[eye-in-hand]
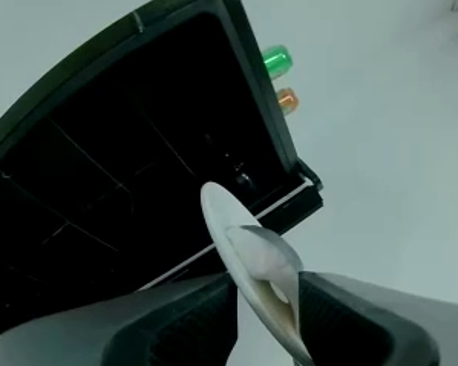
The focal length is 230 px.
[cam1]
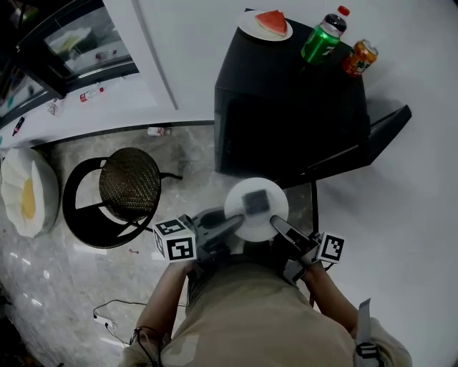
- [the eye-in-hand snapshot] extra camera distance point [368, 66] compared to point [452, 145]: 6.9 inches
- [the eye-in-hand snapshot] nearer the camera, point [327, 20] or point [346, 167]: point [327, 20]
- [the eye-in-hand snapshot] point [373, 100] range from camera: 32.6 inches
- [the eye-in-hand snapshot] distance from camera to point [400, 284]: 22.7 inches
